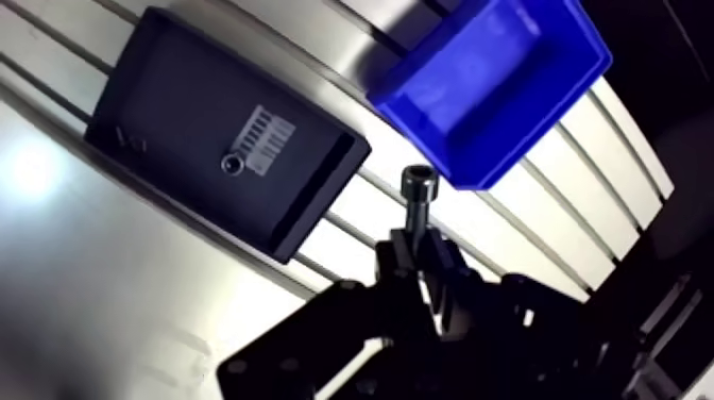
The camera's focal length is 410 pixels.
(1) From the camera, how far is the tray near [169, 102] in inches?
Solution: Approximately 12.1 in.
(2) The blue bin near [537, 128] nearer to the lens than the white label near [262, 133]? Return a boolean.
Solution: True
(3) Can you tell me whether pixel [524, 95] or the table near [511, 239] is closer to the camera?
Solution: Pixel [524, 95].
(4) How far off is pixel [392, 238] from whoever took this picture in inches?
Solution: About 6.6 in.
